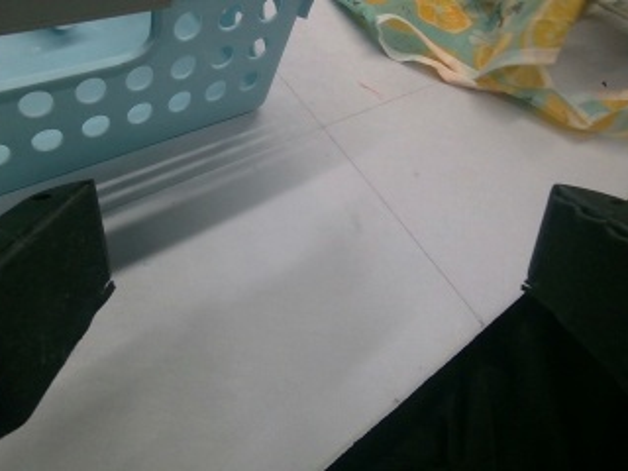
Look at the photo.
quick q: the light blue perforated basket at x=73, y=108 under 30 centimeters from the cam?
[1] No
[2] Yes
2
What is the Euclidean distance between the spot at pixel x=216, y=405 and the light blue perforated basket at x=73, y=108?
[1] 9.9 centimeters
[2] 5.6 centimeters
1
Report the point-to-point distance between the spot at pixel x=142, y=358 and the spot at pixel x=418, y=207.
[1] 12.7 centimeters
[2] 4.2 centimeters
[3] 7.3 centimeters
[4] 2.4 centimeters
1
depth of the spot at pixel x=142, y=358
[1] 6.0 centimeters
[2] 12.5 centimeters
2
